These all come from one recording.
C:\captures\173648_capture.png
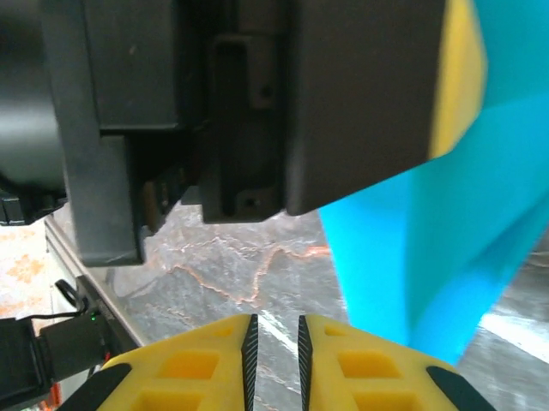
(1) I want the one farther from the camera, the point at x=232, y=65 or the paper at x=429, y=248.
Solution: paper at x=429, y=248
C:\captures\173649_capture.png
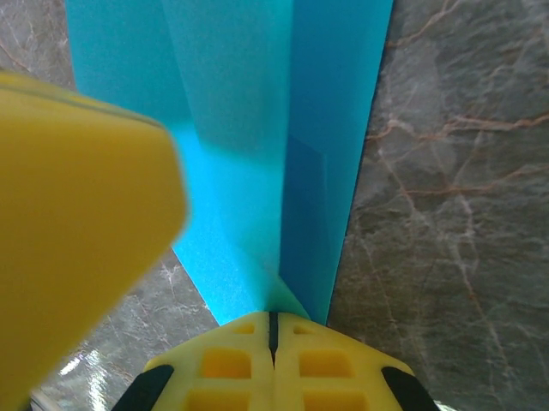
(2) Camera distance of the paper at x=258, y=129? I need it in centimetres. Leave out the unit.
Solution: 7.4
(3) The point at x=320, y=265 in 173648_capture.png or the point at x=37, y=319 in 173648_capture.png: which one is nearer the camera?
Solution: point at x=320, y=265 in 173648_capture.png
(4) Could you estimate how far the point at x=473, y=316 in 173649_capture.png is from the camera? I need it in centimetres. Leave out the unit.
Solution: 6.5
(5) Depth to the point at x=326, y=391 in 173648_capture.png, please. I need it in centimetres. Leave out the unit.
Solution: 5.7
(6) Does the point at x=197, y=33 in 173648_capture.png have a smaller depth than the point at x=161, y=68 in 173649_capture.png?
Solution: Yes.
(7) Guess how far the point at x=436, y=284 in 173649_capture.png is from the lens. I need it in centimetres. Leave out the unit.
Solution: 6.7
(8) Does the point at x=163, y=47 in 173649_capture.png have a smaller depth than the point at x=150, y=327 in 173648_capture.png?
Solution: Yes.
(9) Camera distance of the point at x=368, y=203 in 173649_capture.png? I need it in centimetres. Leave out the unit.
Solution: 6.9
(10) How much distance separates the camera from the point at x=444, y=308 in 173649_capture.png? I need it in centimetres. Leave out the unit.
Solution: 6.7
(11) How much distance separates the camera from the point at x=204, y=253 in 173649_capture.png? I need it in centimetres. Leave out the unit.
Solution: 9.9
